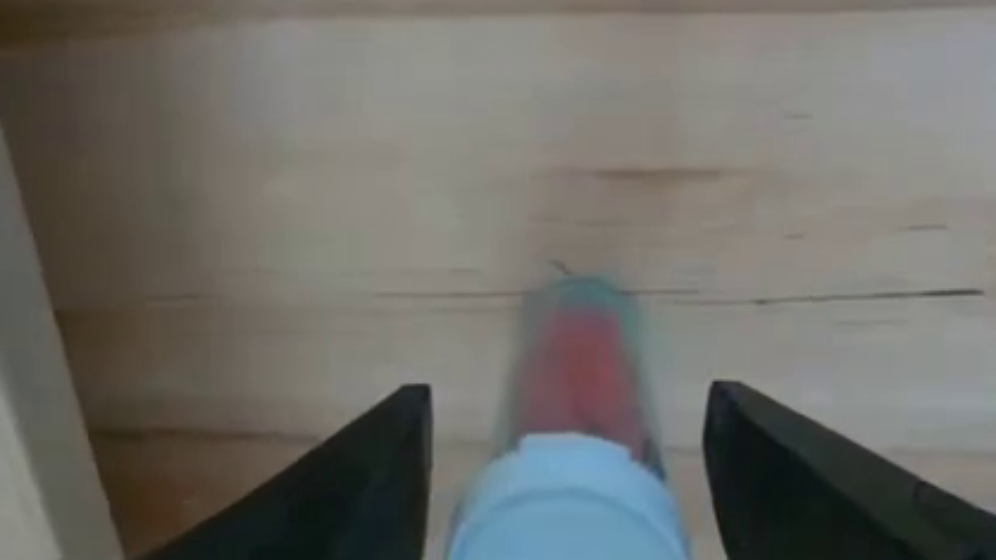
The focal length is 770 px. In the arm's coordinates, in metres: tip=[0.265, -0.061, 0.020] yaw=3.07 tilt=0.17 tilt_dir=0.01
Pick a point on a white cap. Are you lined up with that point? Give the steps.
White cap: at (565, 539)
Where the gripper would land: (570, 417)
Error right in the image ≈ 0.001 m
Error up in the image ≈ -0.002 m
Image right, in the arm's axes = (cos(yaw), sin(yaw)) = (cos(3.07), sin(3.07)) = (-0.997, 0.072)
Image up, in the arm's axes = (-sin(yaw), cos(yaw)) = (-0.072, -0.997)
Move = error right * image right + error up * image up = 0.001 * (-0.997, 0.072) + (-0.002) * (-0.072, -0.997) = (-0.001, 0.002) m
Goal = tip + move = (0.265, -0.061) + (-0.001, 0.002) = (0.264, -0.059) m
Distance to move = sqrt((-0.001)^2 + 0.002^2) = 0.002 m
Lined up (within 0.02 m)? 0.002 < 0.02, so yes
